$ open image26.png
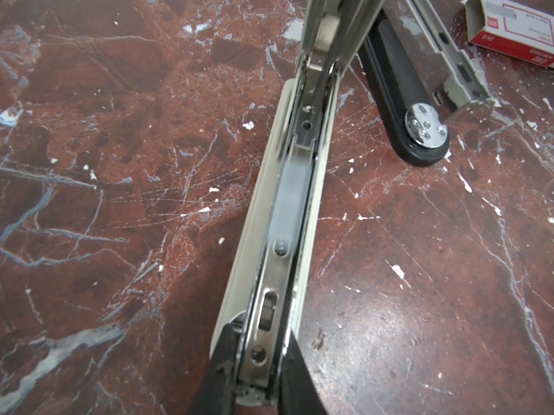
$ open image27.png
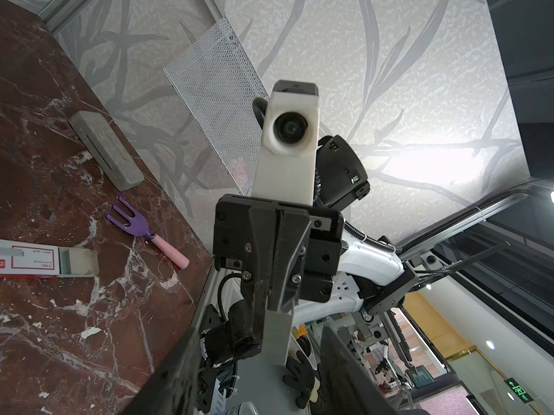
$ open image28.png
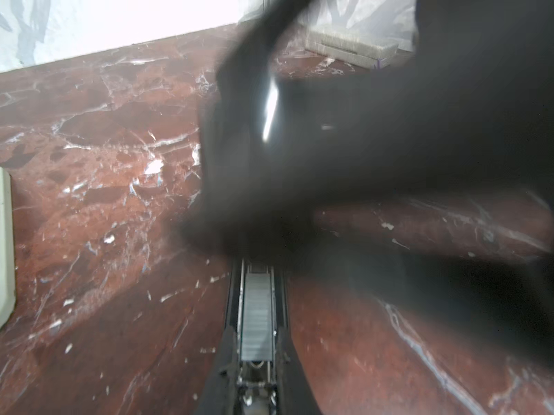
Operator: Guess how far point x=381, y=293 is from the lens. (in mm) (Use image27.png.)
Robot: 448 mm
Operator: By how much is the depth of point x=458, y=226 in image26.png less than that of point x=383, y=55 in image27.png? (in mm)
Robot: 495 mm
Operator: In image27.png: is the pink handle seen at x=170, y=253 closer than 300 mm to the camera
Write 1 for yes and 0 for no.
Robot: 0
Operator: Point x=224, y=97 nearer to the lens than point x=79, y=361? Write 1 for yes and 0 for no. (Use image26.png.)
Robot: 0
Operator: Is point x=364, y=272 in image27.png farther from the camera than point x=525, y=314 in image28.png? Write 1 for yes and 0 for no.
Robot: 1
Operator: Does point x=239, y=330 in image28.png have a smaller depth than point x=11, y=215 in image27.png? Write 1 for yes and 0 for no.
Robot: 1
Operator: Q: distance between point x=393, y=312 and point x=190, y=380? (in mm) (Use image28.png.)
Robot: 116 mm
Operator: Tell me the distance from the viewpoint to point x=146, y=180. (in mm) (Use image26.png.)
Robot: 116 mm
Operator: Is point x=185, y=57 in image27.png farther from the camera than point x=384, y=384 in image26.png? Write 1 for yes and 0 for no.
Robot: 1
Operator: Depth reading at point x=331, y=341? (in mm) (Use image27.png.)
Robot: 84 mm
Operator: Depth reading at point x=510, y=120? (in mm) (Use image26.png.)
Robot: 180 mm
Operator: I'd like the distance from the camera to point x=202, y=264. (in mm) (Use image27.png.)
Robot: 637 mm
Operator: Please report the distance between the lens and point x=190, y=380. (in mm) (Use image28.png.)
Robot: 110 mm
